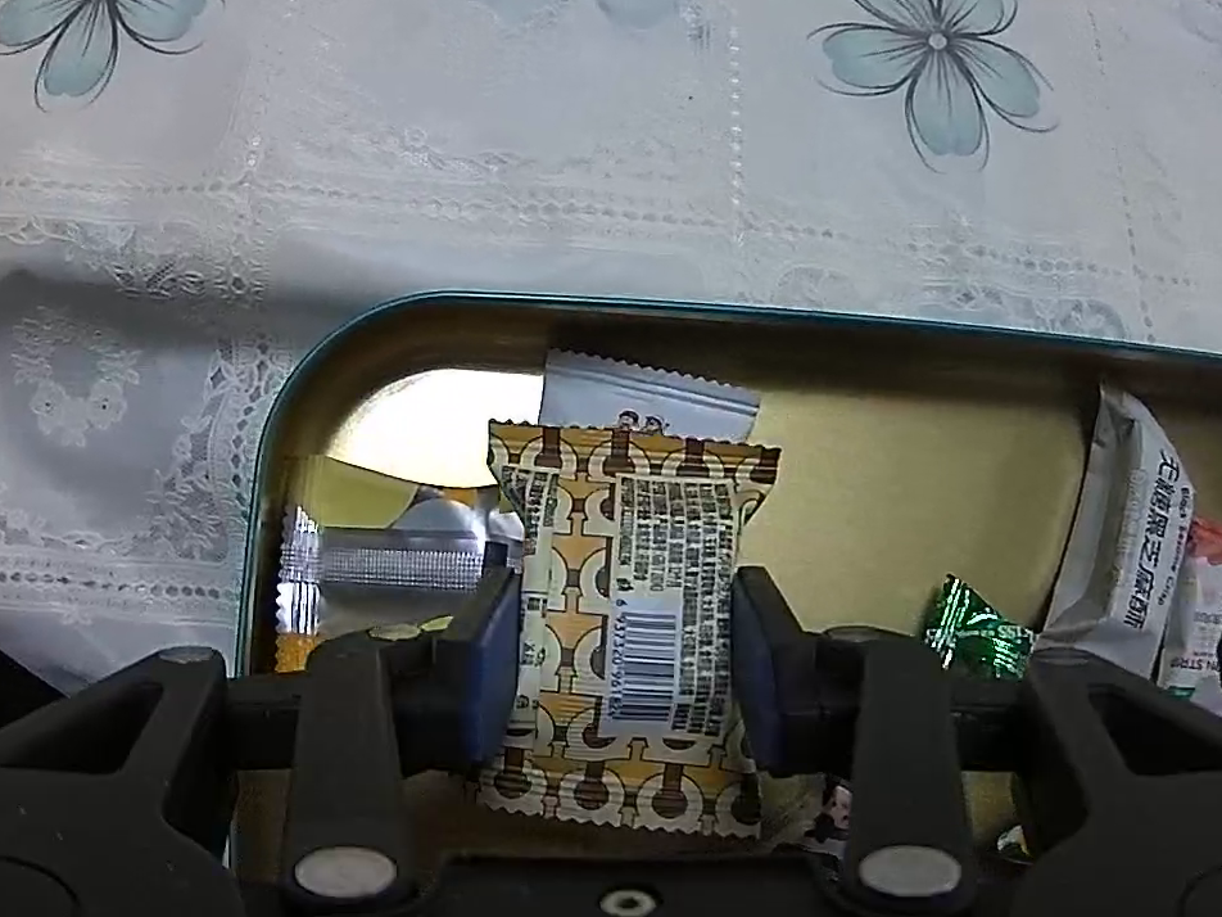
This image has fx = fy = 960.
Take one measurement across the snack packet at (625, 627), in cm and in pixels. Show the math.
True size ≈ 6.7 cm
Edge pixels: (616, 827), (634, 430)
Apparent size = √((634 - 616)² + (827 - 430)²) = 397 px
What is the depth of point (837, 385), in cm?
22.9
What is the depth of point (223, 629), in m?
0.250
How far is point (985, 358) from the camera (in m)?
0.223
